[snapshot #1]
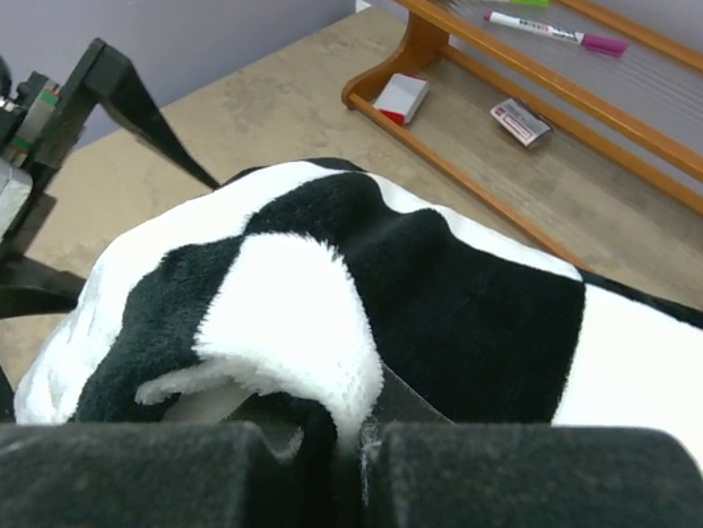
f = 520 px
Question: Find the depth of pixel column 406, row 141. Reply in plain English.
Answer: Maybe 640 millimetres.

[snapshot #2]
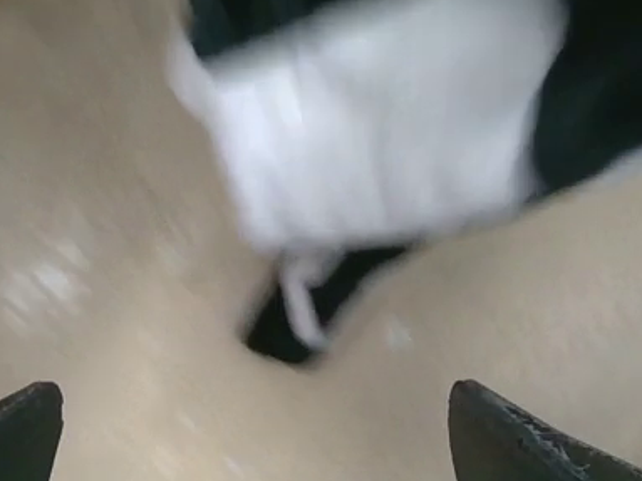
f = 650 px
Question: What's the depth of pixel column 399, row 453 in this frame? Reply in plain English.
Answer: Somewhere near 390 millimetres.

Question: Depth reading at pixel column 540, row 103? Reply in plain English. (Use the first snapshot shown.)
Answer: Maybe 670 millimetres.

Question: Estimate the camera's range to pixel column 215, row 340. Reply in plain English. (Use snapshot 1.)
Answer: Approximately 81 millimetres.

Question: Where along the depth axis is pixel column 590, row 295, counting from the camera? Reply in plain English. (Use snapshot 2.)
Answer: Roughly 417 millimetres.

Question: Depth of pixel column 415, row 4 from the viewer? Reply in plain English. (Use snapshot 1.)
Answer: The depth is 557 millimetres.

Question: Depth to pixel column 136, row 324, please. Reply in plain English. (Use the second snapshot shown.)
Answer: Somewhere near 389 millimetres.

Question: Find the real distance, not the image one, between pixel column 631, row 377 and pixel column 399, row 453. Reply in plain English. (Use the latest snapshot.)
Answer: Somewhere around 154 millimetres.

